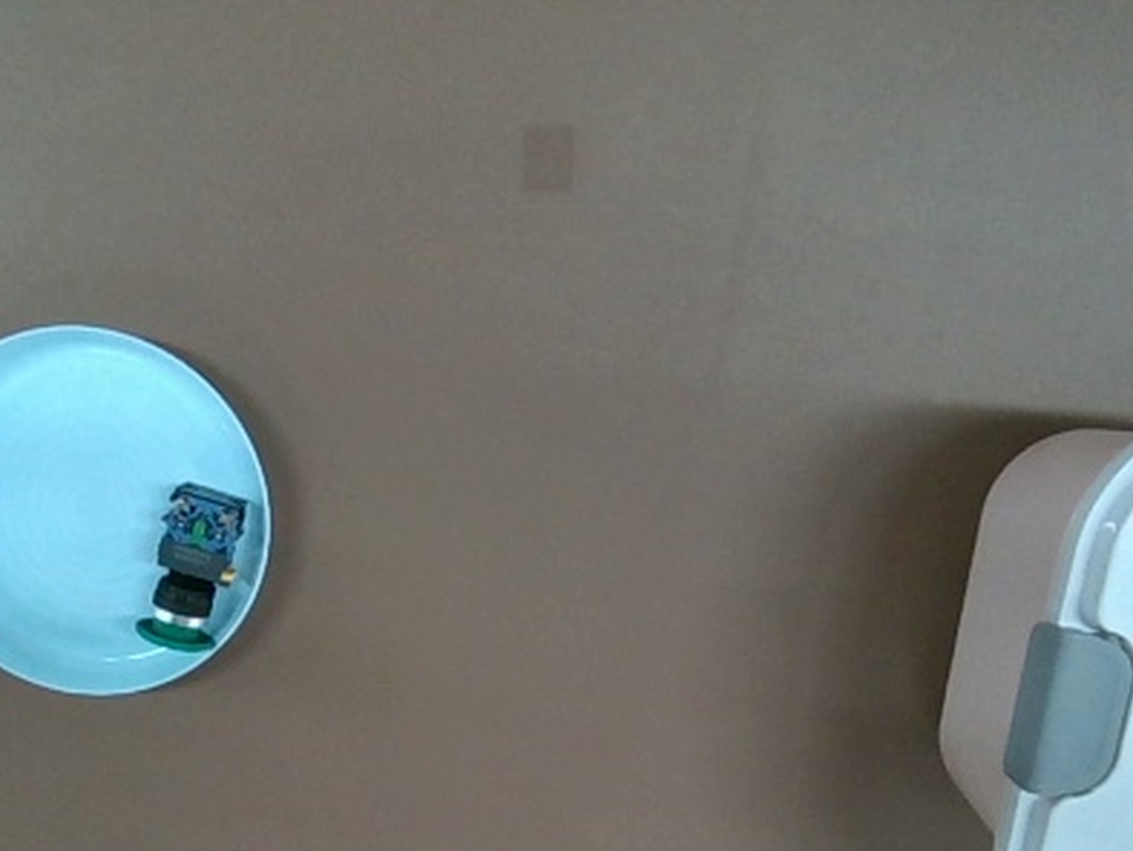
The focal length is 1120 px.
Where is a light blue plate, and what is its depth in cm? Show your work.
Position in the image: (50, 449)
Opposite edges: (84, 329), (84, 691)
Size in the image = 691 - 329 = 362 px
True size: about 18.1 cm
Depth = focal length * true size / size in the image = 1120 * 18.1 / 362 = 56.0 cm
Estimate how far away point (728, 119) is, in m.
0.509
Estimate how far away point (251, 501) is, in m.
0.555
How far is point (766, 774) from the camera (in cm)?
58.4
